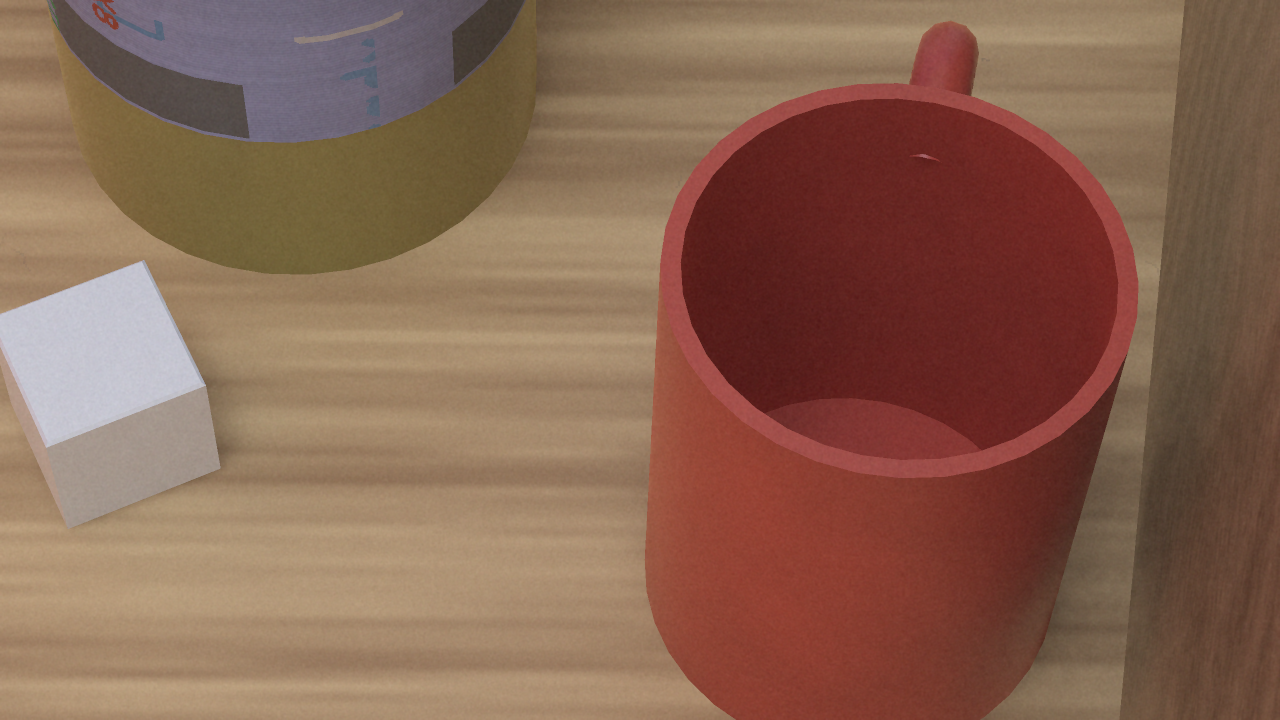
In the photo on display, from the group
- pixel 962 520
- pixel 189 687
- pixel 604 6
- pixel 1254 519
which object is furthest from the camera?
pixel 604 6

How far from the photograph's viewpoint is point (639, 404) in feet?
1.78

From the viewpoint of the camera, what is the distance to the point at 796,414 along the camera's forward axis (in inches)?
21.21

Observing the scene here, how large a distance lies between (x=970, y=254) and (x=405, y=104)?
10.1 cm

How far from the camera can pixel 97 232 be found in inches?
22.10

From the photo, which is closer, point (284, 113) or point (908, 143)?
point (908, 143)

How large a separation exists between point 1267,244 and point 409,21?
15.9cm

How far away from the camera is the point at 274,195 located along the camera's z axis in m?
0.54

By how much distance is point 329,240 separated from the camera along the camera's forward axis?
0.55 metres

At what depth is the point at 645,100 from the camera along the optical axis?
1.905 feet

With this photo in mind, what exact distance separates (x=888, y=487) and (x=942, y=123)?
0.220ft

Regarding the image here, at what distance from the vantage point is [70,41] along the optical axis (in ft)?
1.74

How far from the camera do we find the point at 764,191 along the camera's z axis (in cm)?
47.9

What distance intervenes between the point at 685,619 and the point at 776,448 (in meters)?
0.07

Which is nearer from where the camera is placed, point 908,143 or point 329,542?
point 908,143

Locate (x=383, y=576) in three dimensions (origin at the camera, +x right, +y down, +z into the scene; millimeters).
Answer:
(-44, 37, 524)

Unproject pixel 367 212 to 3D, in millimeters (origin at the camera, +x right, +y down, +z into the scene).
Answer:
(-48, -26, 545)

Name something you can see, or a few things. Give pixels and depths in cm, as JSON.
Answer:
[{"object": "cube", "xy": [107, 393], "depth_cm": 50.9}]
